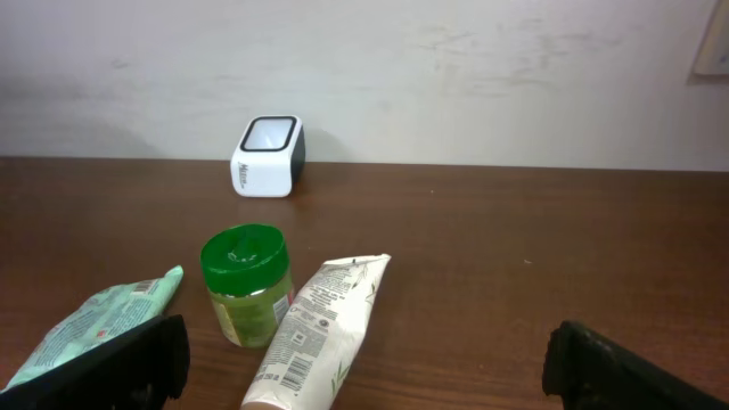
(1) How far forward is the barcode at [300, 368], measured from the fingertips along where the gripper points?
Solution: Approx. 10.0 centimetres.
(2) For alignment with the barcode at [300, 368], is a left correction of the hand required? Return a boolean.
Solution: True
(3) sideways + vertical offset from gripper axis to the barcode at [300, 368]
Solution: Left: 4.0 centimetres, down: 12.4 centimetres.
